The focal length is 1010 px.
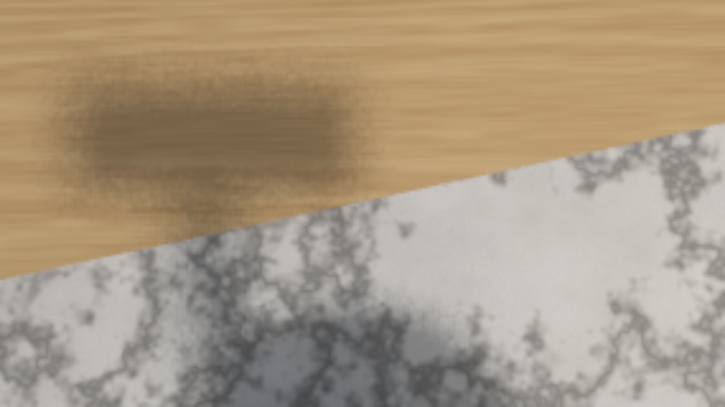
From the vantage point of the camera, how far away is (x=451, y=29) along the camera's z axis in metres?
0.340

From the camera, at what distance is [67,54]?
352 mm

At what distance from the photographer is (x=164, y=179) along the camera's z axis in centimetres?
33.7

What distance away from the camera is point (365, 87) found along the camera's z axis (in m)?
0.338

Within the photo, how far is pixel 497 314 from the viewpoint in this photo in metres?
0.314
